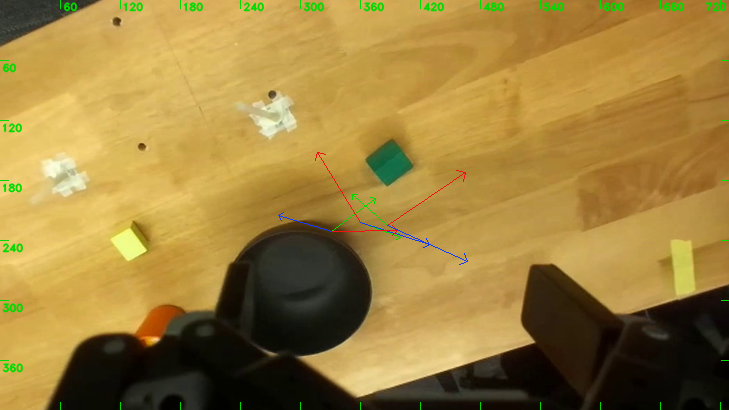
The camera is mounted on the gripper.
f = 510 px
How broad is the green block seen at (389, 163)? Approx. 1.6 in
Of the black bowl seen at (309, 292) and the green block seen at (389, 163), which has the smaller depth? The green block
